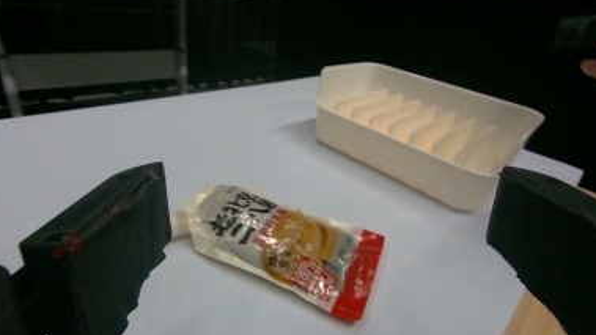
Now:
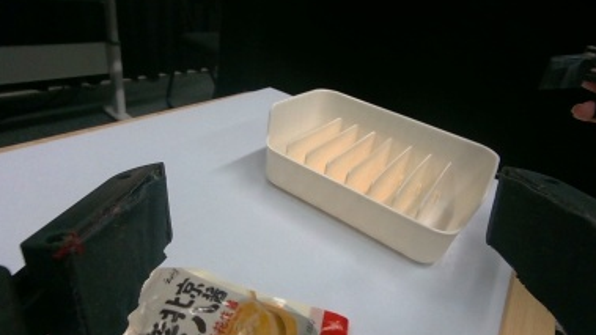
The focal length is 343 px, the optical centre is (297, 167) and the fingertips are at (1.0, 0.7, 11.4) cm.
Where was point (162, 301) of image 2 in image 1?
[223, 202]
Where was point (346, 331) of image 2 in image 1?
[382, 245]
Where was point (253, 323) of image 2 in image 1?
[299, 225]
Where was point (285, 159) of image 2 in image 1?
[333, 115]
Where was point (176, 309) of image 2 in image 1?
[235, 207]
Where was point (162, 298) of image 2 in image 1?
[224, 200]
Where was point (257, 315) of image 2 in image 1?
[302, 221]
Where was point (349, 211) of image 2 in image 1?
[391, 161]
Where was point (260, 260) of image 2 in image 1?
[307, 193]
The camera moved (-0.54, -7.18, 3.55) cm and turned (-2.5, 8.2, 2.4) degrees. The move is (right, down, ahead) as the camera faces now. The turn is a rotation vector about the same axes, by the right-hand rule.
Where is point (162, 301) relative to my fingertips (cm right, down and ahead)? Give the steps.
Match in image 1: (223, 202)
Lens distortion: small
Corrected for the turn = (223, 202) rotated by (2.5, -8.2, -2.4) degrees = (171, 192)
Parallax in y = 192 − 301 = -109 px
Pixels from centre = 192 − 167 = 25 px
Depth = (focal length × move down − pixels from centre × move ahead) ÷ parallax = (343 × (-7.18) − 25 × 3.55) ÷ (-109) = (-2462.74 − 88.75) ÷ (-109) = -2551.49 ÷ (-109) = 23.4 cm
Right of the camera = (x − centre x) × depth ÷ focal length = (162 − 297) × 23.4 ÷ 343 = -9.2 cm
Down from the camera = (y − centre y) × depth ÷ focal length = (301 − 167) × 23.4 ÷ 343 = 9.1 cm
Offset = (right, down, depth) − fingertips = (-9.2, 9.1, 23.4) − (1.0, 0.7, 11.4) = (-10.2, 8.4, 12.0) cm
Would the fingertips close on that exact spot? no
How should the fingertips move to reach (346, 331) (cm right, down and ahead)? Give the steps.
Match in image 1: (382, 245)
Lens distortion: small
Corrected for the turn = (382, 245) rotated by (2.5, -8.2, -2.4) degrees = (334, 225)
Parallax in y = 225 − 331 = -106 px
Pixels from centre = 225 − 167 = 58 px
Depth = (focal length × move down − pixels from centre × move ahead) ÷ parallax = (343 × (-7.18) − 58 × 3.55) ÷ (-106) = (-2462.74 − 205.9) ÷ (-106) = -2668.64 ÷ (-106) = 25.2 cm
Right of the camera = (x − centre x) × depth ÷ focal length = (346 − 297) × 25.2 ÷ 343 = 3.6 cm
Down from the camera = (y − centre y) × depth ÷ focal length = (331 − 167) × 25.2 ÷ 343 = 12.0 cm
Offset = (right, down, depth) − fingertips = (3.6, 12.0, 25.2) − (1.0, 0.7, 11.4) = (2.6, 11.3, 13.8) cm
Would the fingertips close on that exact spot? no
